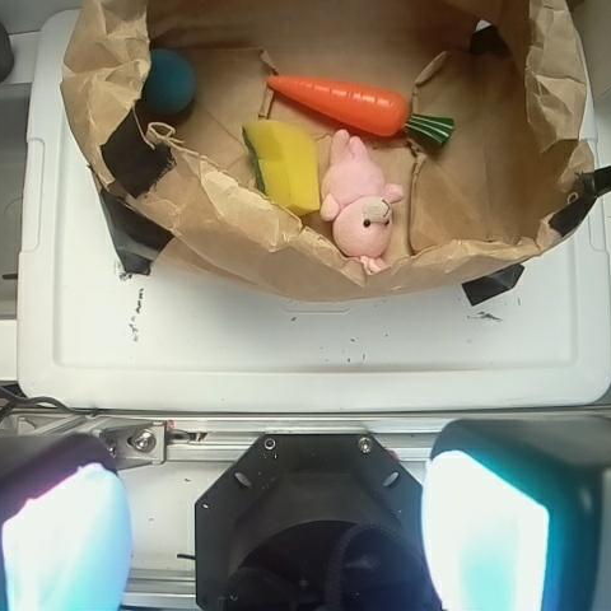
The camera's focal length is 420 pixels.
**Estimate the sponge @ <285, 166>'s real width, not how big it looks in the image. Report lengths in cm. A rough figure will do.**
4 cm

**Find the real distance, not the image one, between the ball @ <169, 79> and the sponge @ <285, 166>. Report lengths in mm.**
~93 mm

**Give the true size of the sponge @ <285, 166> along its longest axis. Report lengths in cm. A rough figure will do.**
About 6 cm.

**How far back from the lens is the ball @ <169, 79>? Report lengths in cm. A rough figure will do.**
Roughly 26 cm from the viewpoint.

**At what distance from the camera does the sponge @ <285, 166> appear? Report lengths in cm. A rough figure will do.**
25 cm, roughly.

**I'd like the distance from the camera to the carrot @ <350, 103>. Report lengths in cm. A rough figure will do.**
It's roughly 27 cm from the lens.

